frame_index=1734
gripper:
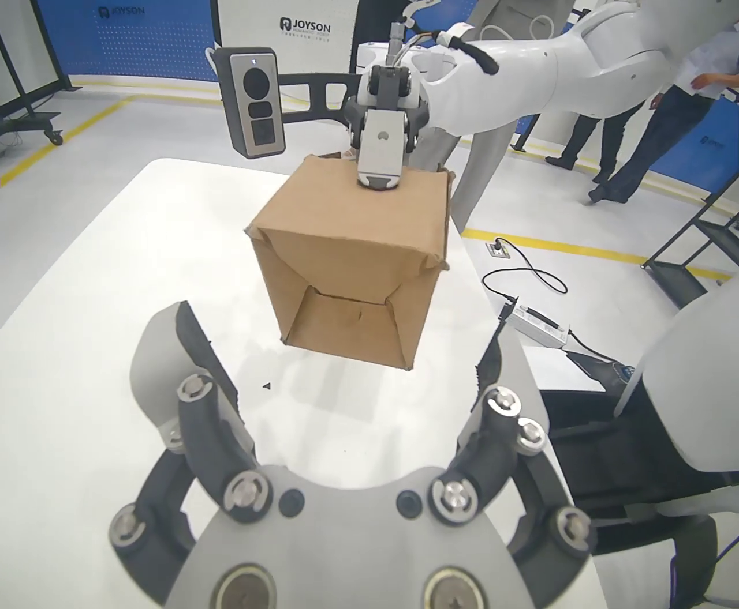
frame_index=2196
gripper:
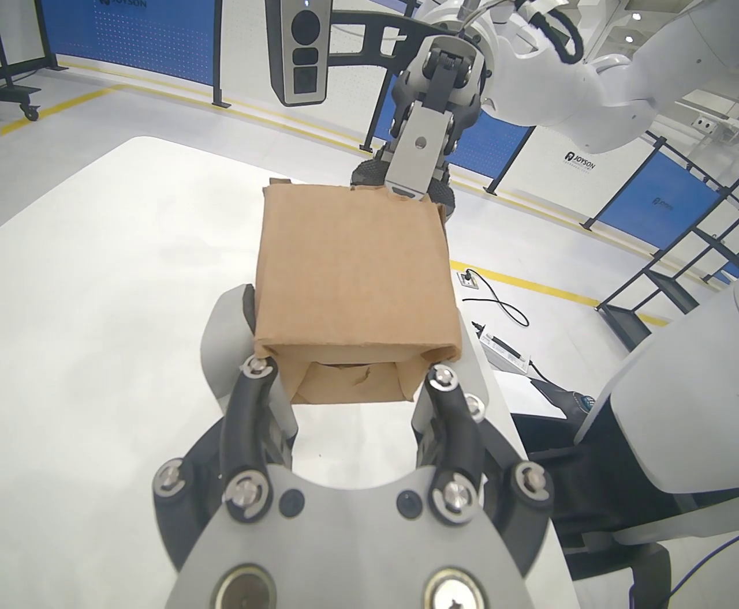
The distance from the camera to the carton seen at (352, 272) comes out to 104mm.
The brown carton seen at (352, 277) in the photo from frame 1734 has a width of 79mm.
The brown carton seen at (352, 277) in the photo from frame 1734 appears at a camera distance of 127mm.
